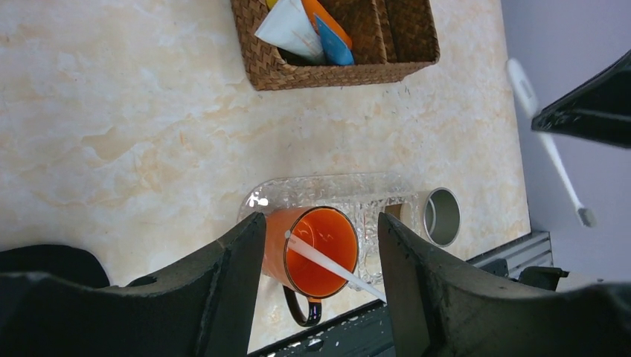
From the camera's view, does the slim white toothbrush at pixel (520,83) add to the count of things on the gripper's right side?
Yes.
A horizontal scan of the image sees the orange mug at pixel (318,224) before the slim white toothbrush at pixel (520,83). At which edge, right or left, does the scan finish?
Right.
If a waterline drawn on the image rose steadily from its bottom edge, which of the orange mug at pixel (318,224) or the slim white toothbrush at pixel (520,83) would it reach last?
The slim white toothbrush.
